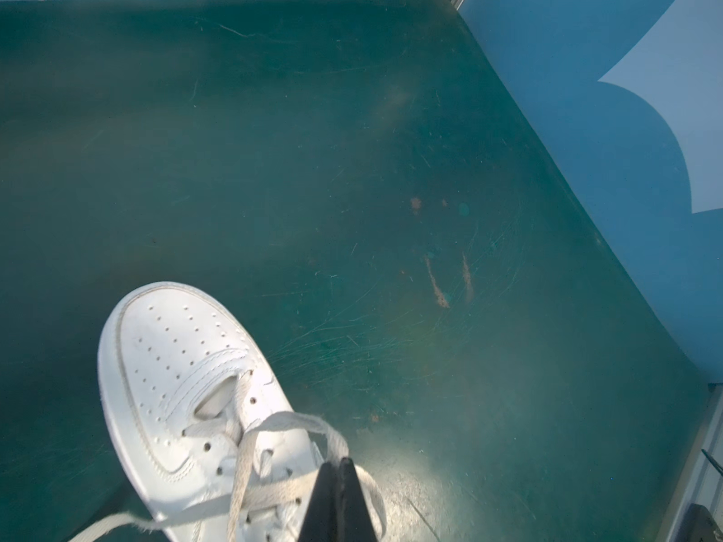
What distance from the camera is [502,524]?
269 mm

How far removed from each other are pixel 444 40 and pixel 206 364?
1.743 ft

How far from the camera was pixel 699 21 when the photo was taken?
401 mm

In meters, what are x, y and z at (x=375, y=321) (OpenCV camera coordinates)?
(0.011, 0.045, 0.280)

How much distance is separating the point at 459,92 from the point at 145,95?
0.389 metres

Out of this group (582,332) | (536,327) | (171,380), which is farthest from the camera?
(582,332)

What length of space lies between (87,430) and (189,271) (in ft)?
0.373

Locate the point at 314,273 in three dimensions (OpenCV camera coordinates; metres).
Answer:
(-0.043, 0.004, 0.269)

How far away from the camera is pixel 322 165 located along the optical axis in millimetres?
313

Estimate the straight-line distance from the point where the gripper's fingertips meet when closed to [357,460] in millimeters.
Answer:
165

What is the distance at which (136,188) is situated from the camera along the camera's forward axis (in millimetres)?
227

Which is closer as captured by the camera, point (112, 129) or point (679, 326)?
point (112, 129)

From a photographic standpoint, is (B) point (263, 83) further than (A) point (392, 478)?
Yes

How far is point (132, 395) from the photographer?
0.479 ft

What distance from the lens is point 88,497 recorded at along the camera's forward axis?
0.509 ft

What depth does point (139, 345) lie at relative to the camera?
0.152 meters

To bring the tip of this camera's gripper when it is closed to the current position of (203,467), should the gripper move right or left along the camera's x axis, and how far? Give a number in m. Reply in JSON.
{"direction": "left", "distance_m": 0.070}

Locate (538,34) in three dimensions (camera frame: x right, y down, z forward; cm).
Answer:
(24.9, -31.4, 49.4)

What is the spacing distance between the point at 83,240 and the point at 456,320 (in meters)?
0.325

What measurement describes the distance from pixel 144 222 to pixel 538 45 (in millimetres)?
569

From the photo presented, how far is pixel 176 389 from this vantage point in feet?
0.479

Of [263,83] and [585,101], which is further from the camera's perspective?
[585,101]

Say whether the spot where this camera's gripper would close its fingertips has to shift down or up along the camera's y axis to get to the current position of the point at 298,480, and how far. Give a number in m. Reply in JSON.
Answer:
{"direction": "down", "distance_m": 0.036}

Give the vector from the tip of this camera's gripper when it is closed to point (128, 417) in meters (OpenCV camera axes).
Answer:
(-0.114, 0.014, 0.056)

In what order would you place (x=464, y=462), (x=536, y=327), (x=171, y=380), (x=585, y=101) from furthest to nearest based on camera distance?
(x=585, y=101) > (x=536, y=327) > (x=464, y=462) > (x=171, y=380)

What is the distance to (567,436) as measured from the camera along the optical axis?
337 millimetres

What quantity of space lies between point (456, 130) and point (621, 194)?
263 mm
